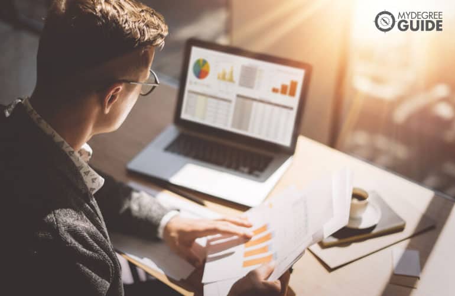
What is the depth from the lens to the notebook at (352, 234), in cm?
111.9
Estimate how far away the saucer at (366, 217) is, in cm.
113.7
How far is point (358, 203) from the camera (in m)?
1.122
